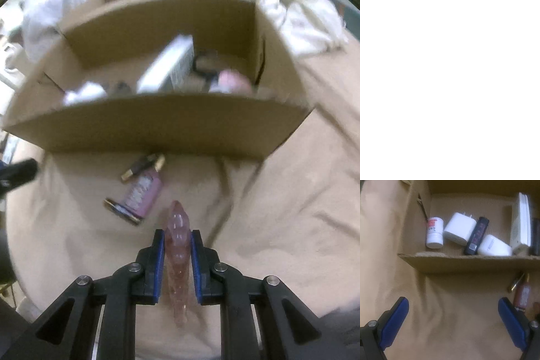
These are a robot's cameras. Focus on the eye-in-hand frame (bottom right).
Tell me how far into the scene the white pill bottle seen at (435, 232) sits, measured from the camera. A rough figure will do.
Around 18 cm

What's the distance between the white pill bottle seen at (435, 232) and the white charger seen at (462, 227)? A rough figure will do.
Around 4 cm

2.5 cm of clearance, enough for the white charger seen at (462, 227)?
No

4.4 cm of clearance, enough for the white pill bottle seen at (435, 232)?
Yes

